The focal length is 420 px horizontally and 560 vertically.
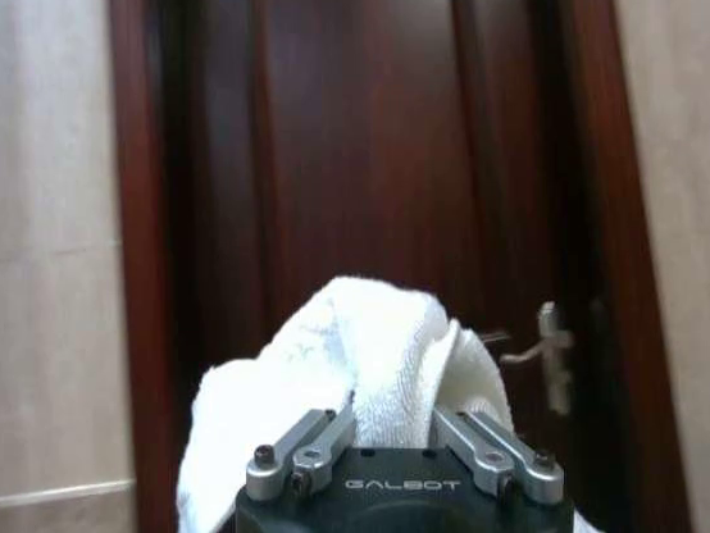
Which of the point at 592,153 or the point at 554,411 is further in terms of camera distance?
the point at 554,411

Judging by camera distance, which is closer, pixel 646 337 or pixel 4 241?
pixel 646 337

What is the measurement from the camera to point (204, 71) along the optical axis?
2.650ft

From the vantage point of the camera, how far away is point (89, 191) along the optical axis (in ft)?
2.38

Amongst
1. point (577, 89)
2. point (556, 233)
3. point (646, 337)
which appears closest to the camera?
point (646, 337)

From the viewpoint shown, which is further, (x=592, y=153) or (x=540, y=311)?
(x=540, y=311)

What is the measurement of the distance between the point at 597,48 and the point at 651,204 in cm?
20.3

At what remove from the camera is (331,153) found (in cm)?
77.4

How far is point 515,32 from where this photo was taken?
2.454ft

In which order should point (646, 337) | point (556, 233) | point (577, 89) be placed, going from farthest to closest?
point (556, 233) > point (577, 89) > point (646, 337)

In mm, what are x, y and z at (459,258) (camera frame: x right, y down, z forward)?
(187, -12, 740)

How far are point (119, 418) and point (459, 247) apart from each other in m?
0.61

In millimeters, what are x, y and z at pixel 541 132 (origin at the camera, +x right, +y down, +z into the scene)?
(333, -180, 730)

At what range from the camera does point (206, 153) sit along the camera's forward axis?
0.80 meters

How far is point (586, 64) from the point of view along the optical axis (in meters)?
0.65

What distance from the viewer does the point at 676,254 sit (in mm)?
617

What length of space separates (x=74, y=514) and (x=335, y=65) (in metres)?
0.71

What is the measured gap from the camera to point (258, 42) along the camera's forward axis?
800 millimetres

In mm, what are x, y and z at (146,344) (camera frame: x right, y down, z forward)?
(-329, 92, 668)

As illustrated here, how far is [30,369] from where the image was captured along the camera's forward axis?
71.3 centimetres

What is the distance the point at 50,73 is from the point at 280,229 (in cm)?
45.6

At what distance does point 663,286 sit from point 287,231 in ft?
2.02

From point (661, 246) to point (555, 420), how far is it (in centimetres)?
26.7
